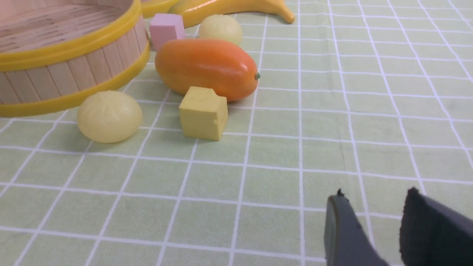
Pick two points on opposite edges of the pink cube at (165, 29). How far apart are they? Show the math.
True size ≈ 4.3 cm
Edges: (150, 33), (183, 25)
Apparent size = √((183 - 150)² + (33 - 25)²) = 34 px
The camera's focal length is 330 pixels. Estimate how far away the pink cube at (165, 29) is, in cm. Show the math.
Depth = focal length × true size / apparent size = 330 × 4.3 / 34 = 41.7 cm
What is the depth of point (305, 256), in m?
0.23
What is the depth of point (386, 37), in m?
0.45
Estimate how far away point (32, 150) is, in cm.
31.1
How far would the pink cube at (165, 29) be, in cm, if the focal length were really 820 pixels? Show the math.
Depth = focal length × true size / apparent size = 820 × 4.3 / 34 = 103.7 cm
